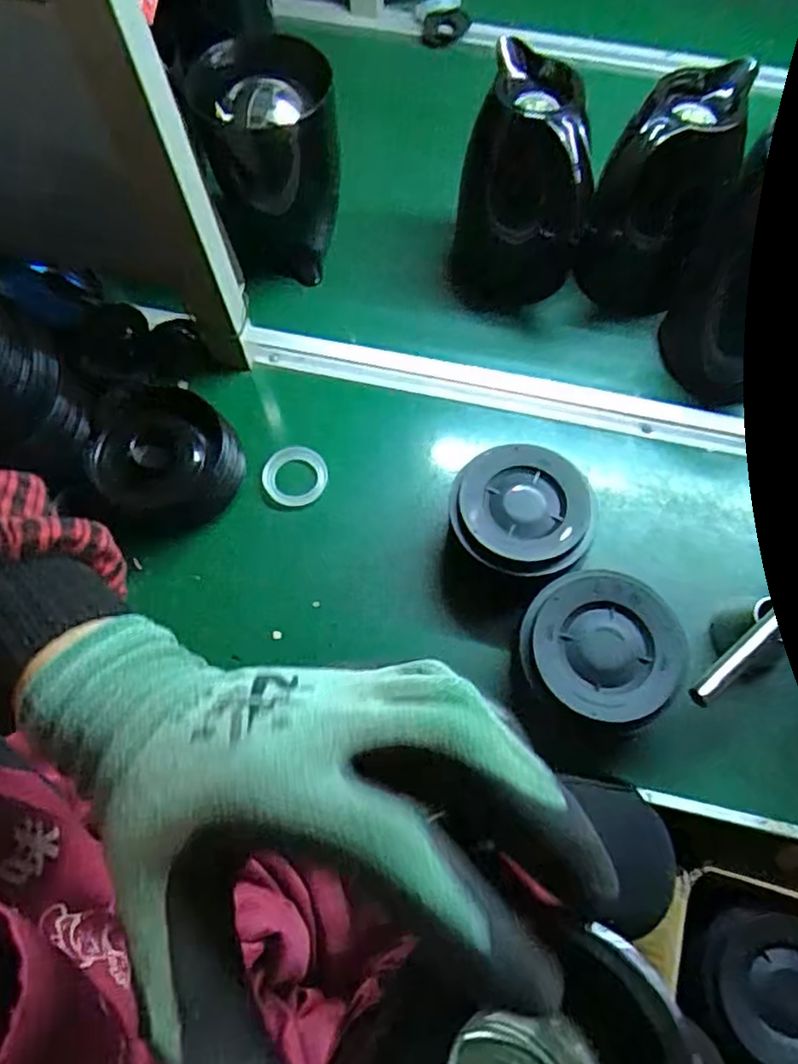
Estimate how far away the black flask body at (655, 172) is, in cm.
62.3
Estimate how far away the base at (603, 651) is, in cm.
49.9
